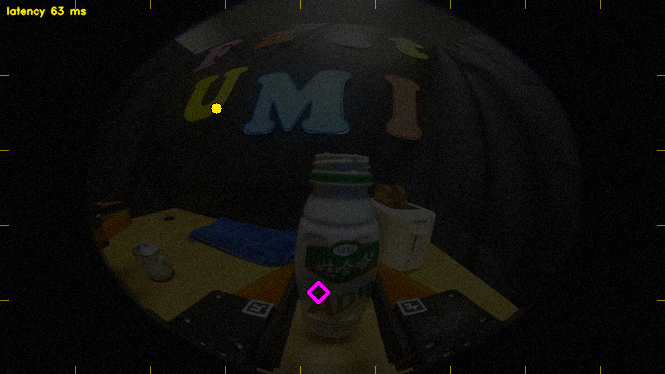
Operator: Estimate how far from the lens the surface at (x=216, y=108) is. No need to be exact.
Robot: About 44 cm.
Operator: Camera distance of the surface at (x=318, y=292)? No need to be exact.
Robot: About 8 cm.
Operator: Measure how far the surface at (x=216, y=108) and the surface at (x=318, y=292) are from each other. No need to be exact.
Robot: About 70 cm.
